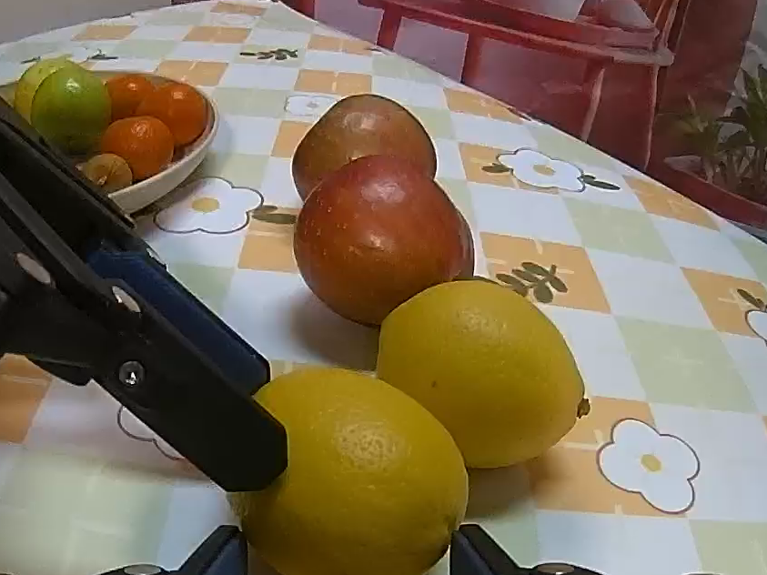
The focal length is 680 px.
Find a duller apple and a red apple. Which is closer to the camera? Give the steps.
Duller apple: pixel (363, 135), depth ≈ 27.7 cm
Red apple: pixel (380, 236), depth ≈ 22.4 cm
Comparison: 22.4 < 27.7
Answer: red apple
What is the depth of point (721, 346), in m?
0.27
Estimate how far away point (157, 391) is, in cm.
12.8
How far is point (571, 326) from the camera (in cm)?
27.4
